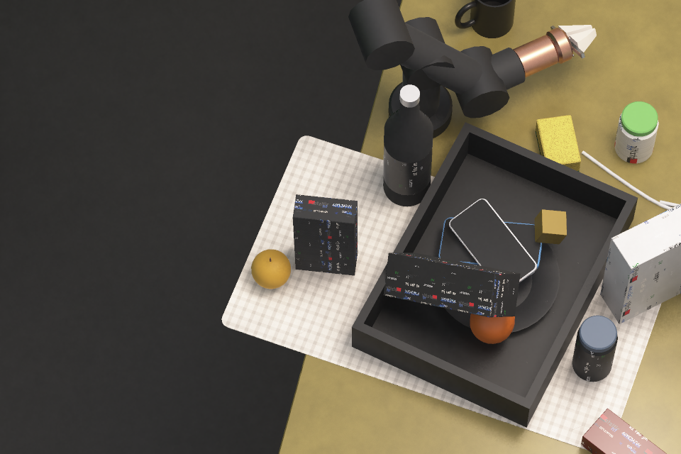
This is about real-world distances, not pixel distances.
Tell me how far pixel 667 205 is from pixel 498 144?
29.0cm

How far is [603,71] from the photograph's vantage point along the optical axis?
13.813 feet

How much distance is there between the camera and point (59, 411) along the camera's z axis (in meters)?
4.802

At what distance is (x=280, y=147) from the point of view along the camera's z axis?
504.7 centimetres

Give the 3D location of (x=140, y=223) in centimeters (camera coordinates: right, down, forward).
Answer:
(-38.7, -0.8, 497.6)

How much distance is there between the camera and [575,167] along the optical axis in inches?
161.77

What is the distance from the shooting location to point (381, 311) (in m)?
4.016

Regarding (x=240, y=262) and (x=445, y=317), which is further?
(x=240, y=262)

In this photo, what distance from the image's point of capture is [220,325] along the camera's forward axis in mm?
4878

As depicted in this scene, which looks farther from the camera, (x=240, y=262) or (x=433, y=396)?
(x=240, y=262)

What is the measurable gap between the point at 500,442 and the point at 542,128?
53.1 cm

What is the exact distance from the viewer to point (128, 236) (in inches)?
195.41

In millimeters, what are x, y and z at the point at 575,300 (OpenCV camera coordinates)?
(361, 113, 3943)

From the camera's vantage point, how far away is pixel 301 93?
5.101 meters

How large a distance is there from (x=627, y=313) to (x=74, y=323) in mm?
1312

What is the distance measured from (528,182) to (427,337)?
1.040 ft

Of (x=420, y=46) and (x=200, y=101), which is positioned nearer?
(x=420, y=46)
